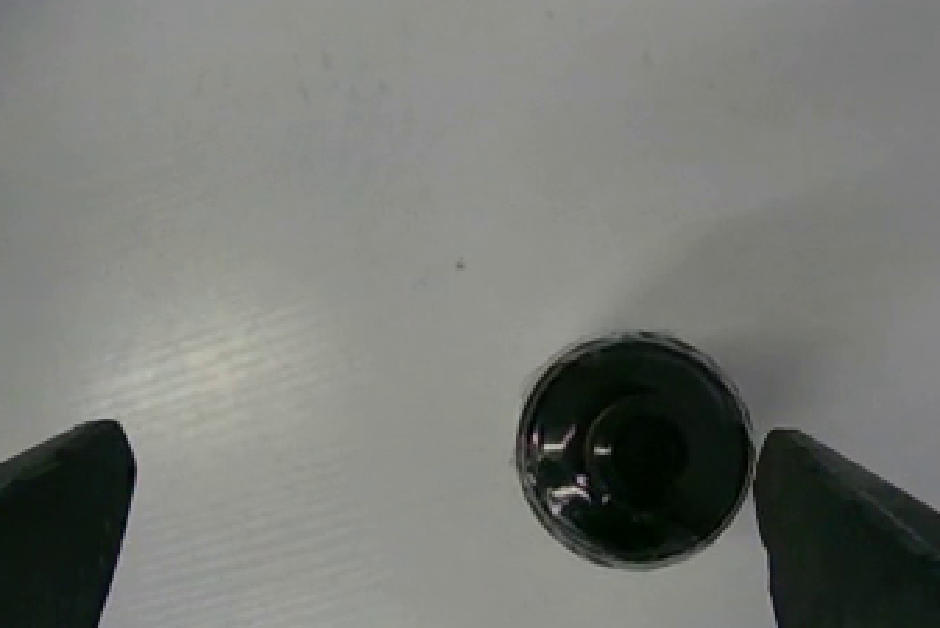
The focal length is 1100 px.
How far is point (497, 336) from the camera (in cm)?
37.7
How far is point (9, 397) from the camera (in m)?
0.391
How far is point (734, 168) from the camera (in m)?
0.374
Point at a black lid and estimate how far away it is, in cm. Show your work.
Pixel: (637, 431)
Edges: (634, 336), (634, 567)
Apparent span = 567 - 336 = 231 px
Actual span ≈ 5.6 cm
Distance from the camera = focal length · actual span / apparent span = 1100 · 5.6 / 231 = 26.7 cm
